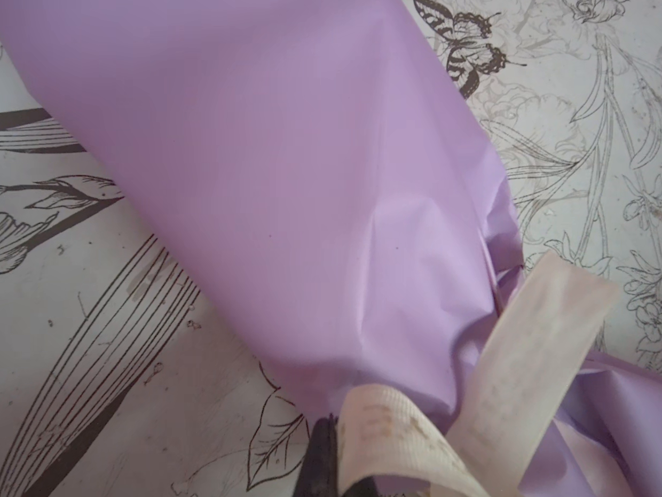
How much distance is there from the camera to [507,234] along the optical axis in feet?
0.494

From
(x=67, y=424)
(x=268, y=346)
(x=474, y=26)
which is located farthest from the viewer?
(x=474, y=26)

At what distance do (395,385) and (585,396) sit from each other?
0.257 feet

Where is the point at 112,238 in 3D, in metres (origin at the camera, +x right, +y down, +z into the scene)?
(-0.101, -0.005, 0.168)

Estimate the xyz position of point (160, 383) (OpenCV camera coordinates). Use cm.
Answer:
(-7.1, 5.2, 15.2)

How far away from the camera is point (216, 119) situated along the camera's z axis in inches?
4.32

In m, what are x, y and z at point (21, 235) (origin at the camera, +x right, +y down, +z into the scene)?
(-0.139, -0.006, 0.163)

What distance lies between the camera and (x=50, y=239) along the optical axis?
164mm

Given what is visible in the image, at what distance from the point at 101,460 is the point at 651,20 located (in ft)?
1.440

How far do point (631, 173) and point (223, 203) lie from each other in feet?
0.819

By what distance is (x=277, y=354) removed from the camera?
109 millimetres

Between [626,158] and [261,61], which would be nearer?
[261,61]

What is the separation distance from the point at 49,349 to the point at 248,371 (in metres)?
0.081

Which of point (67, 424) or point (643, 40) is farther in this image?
point (643, 40)

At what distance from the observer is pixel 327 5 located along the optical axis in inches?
4.49

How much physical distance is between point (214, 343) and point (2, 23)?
0.450 feet

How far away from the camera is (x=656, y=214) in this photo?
21.3cm

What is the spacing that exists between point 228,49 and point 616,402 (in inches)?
6.66

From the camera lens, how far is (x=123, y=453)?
14.2 centimetres

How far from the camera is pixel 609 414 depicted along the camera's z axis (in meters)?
0.125

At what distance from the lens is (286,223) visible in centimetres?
10.6

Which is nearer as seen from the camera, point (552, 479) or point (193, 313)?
point (552, 479)

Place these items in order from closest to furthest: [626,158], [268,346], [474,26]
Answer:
1. [268,346]
2. [626,158]
3. [474,26]
